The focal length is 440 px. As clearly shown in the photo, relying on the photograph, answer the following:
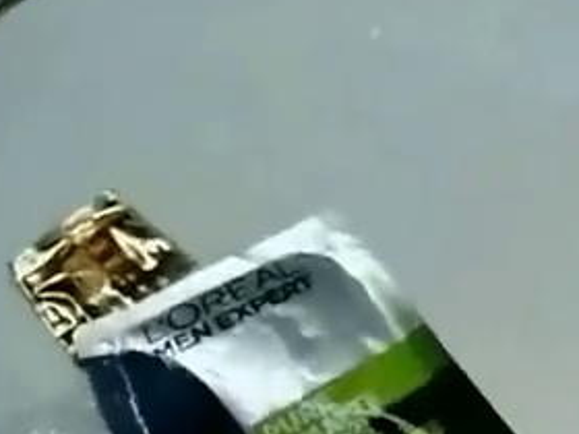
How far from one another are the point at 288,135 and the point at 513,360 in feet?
0.513

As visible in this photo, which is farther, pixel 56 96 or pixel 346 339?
pixel 56 96

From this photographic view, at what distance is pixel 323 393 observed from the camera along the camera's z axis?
0.446 feet

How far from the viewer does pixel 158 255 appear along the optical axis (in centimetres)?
17.7

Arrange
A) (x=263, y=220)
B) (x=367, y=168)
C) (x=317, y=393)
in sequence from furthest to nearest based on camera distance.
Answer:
(x=367, y=168), (x=263, y=220), (x=317, y=393)

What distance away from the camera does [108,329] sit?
0.500 ft

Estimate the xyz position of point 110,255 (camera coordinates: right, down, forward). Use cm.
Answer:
(-7.7, 1.4, 17.6)

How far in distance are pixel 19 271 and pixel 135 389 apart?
3.36 inches

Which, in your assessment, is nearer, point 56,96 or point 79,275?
point 79,275

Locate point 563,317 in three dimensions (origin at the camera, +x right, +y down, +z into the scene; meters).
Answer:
(0.119, 0.041, 0.160)

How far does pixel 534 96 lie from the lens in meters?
0.288

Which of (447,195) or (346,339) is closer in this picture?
(346,339)

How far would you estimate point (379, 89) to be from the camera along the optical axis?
26.9 centimetres

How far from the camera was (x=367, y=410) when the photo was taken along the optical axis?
13.2 centimetres

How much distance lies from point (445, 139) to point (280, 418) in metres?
0.179

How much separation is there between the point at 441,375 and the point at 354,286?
0.048m

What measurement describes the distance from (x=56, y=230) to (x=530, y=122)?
0.947 feet

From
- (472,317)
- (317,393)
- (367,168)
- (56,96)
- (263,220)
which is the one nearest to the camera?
(317,393)

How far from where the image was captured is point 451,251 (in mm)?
183

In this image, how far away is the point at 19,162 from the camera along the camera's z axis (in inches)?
8.70

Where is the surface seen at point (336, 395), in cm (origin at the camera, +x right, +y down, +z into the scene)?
(1.5, 5.9, 13.5)

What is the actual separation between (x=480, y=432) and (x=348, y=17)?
0.336m

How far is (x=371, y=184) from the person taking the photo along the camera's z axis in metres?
0.208
